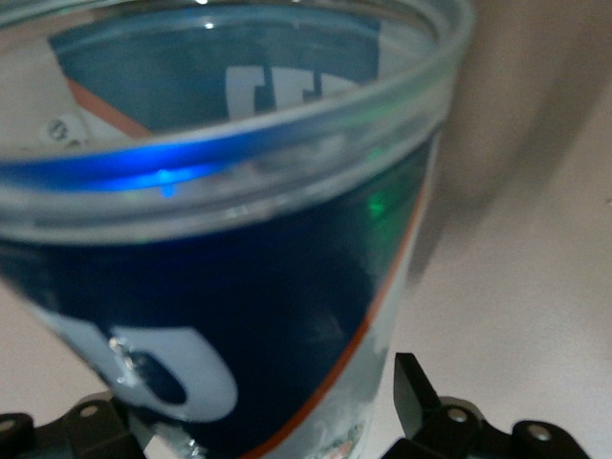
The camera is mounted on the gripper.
Please tell me the depth of the surface at (102, 267) as seen from the camera. Measure in millimeters. -> About 124 mm.
Is the surface at (165, 27) or the surface at (34, 219) the nearer one? -> The surface at (165, 27).
Could you work out the distance between the surface at (34, 219) and the surface at (165, 27)? Measure in millimeters. -> About 78 mm.
Could you estimate how far the surface at (110, 50) is from the camera? Measure in millimeters. -> About 105 mm.
how far is the surface at (443, 175) from the surface at (110, 50) in real life
Measure in millimeters. -> About 104 mm.
In this picture, how far from the camera is the surface at (491, 213)? Measure in millimeters. -> About 125 mm.
How far is the surface at (443, 175) from where the picture was taken? Measure in millimeters. -> About 113 mm.
How far is the surface at (581, 317) from where the picture was taken? Measure in millimeters. -> About 175 mm.
